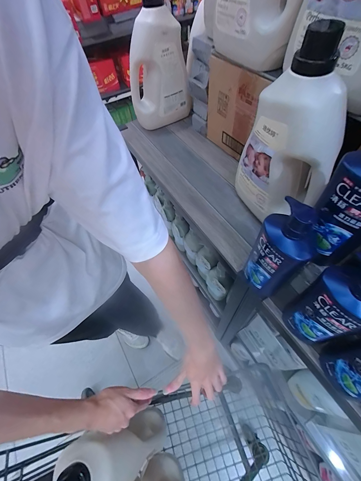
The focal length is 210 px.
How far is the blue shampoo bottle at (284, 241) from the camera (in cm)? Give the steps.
Edge pixels: (315, 209), (247, 282)
Real span ≈ 17.5 cm
Apparent span = √((315 - 247)² + (282 - 209)²) = 100 px
Depth = focal length · real span / apparent span = 210 · 17.5 / 100 = 36.8 cm
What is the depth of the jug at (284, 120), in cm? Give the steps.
Edge pixels: (324, 19), (260, 221)
Real span ≈ 41.7 cm
Apparent span = √((324 - 260)² + (221 - 19)²) = 212 px
Depth = focal length · real span / apparent span = 210 · 41.7 / 212 = 41.3 cm
